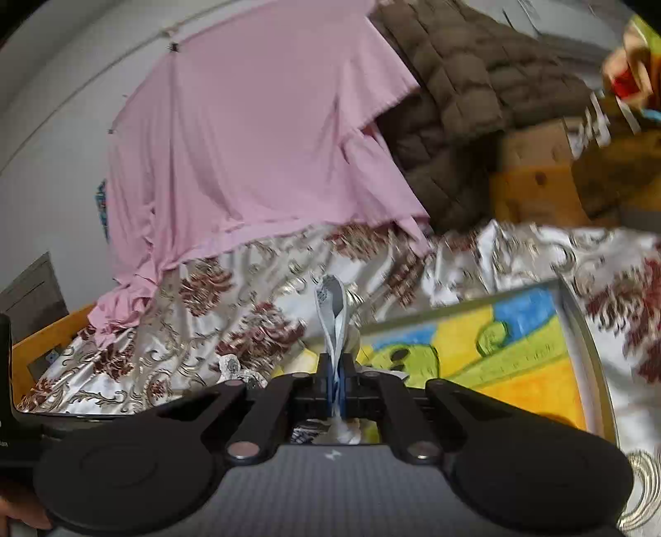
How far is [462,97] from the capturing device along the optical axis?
44.0cm

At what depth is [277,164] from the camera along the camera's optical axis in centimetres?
93.4

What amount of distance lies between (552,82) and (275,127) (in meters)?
0.841

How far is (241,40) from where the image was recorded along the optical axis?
85.6 cm

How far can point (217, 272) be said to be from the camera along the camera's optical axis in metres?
0.682

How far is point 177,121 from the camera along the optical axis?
0.905 m

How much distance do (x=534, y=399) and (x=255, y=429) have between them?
216 mm

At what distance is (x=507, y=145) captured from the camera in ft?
1.553

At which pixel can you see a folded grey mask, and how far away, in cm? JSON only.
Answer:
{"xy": [332, 305], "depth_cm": 14.6}

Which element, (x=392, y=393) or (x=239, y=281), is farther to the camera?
(x=239, y=281)

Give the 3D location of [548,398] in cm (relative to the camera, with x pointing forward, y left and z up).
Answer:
(17.9, -16.1, -8.3)

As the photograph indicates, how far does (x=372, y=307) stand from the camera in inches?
20.69

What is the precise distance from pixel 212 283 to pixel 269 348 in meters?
0.260

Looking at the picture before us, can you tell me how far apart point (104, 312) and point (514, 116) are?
1106 mm

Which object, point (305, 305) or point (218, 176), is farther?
point (218, 176)

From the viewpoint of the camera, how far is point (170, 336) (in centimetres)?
55.2

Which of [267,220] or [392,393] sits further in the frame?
[267,220]

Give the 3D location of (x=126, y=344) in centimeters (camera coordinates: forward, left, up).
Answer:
(57.6, 47.7, -12.8)
